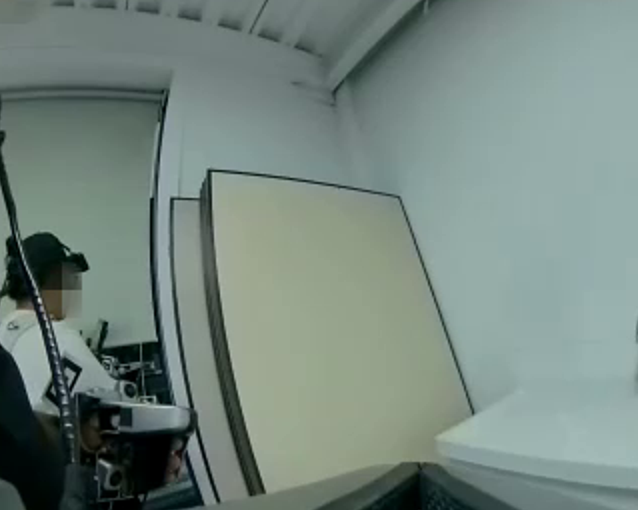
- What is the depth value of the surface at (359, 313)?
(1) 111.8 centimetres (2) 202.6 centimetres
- (1) 111.8 centimetres
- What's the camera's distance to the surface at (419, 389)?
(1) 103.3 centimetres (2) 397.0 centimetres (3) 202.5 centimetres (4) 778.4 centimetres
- (1) 103.3 centimetres
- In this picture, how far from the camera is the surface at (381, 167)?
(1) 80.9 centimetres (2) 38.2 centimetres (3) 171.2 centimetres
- (3) 171.2 centimetres
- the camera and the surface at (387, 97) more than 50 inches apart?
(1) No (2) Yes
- (2) Yes
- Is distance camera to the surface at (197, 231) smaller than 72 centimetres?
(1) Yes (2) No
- (2) No
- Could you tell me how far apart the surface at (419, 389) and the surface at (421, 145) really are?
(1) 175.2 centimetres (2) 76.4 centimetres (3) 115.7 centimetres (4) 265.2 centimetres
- (3) 115.7 centimetres
